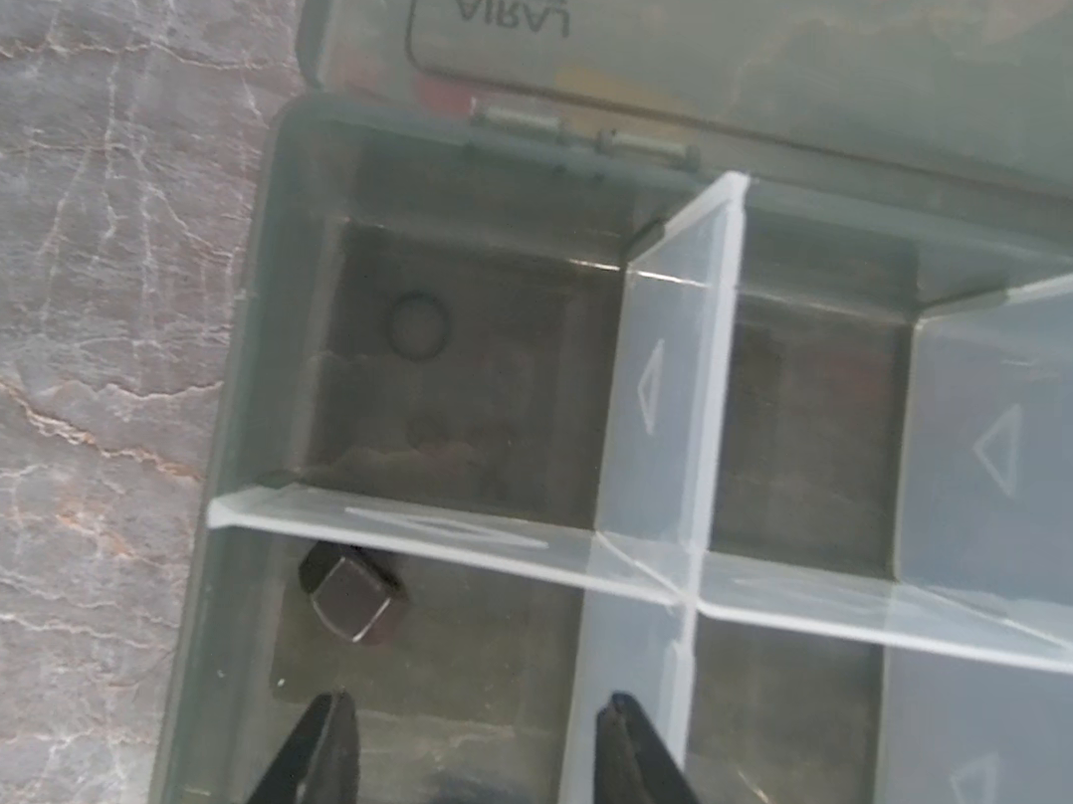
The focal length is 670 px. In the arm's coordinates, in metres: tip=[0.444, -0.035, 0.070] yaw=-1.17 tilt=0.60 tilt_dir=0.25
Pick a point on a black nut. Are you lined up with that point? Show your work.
Black nut: at (360, 603)
Where the gripper would land, going straight down: (437, 634)
Offset right in the picture ≈ -0.017 m
Offset up in the picture ≈ 0.008 m
Picture right, in the arm's axes = (cos(yaw), sin(yaw)) = (cos(-1.17), sin(-1.17)) = (0.390, -0.921)
Picture up, in the arm's axes = (-sin(yaw), cos(yaw)) = (0.921, 0.390)
Move = offset right × picture right + offset up × picture up = -0.017 × (0.390, -0.921) + 0.008 × (0.921, 0.390) = (0.001, 0.019) m
Goal = tip + move = (0.444, -0.035) + (0.001, 0.019) = (0.445, -0.016) m
Length of the move = √(0.001² + 0.019²) = 0.019 m
Lined up (within 0.02 m)? 0.019 < 0.02, so yes
